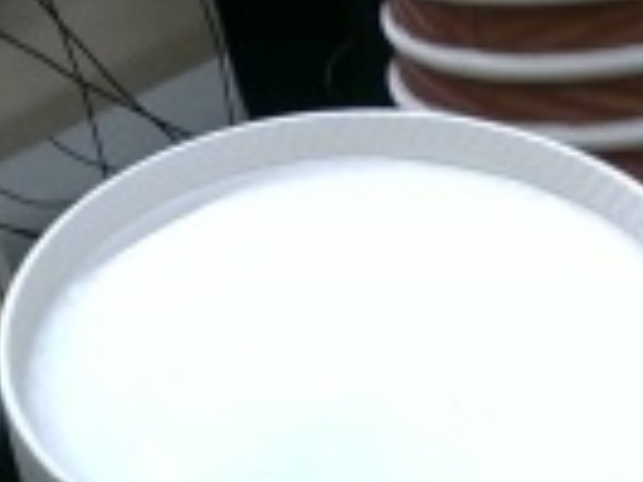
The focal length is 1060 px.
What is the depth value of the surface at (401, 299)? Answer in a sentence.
The camera is separated from the surface at (401, 299) by 8.8 centimetres.

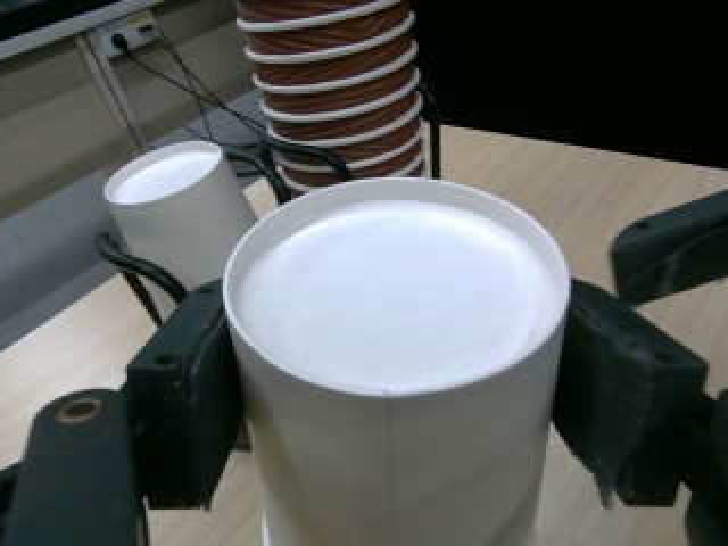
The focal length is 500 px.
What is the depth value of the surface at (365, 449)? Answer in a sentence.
The camera is separated from the surface at (365, 449) by 6.9 centimetres.

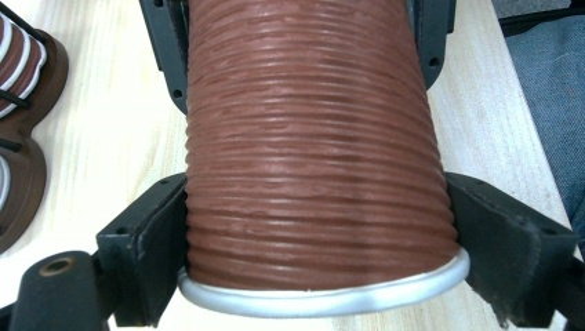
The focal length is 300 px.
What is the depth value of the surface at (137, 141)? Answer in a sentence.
The camera is separated from the surface at (137, 141) by 22.5 centimetres.

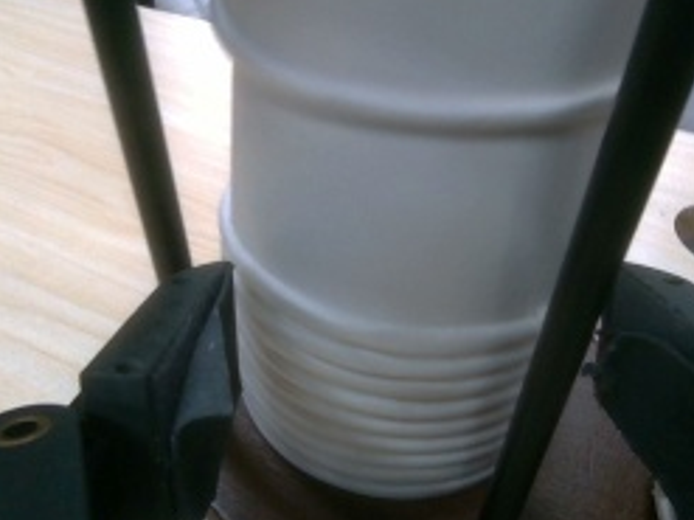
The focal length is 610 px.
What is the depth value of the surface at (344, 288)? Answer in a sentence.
The camera is separated from the surface at (344, 288) by 7.8 centimetres.

